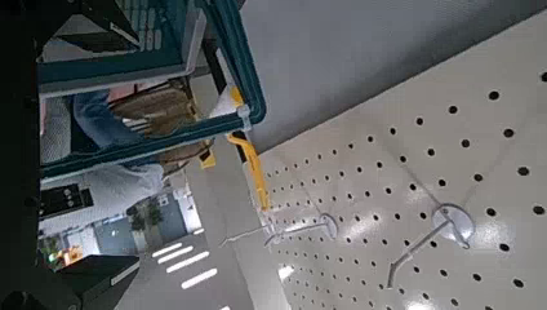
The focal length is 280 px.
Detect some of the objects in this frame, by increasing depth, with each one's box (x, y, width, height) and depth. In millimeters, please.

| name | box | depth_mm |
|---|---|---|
| teal plastic basket | [41, 0, 225, 181] | 190 |
| white pegboard | [261, 12, 286, 298] | 217 |
| metal pegboard hook | [387, 203, 88, 85] | 241 |
| teal plastic basket | [37, 0, 169, 98] | 333 |
| metal pegboard hook | [264, 213, 74, 34] | 387 |
| green potted plant | [148, 200, 16, 26] | 5063 |

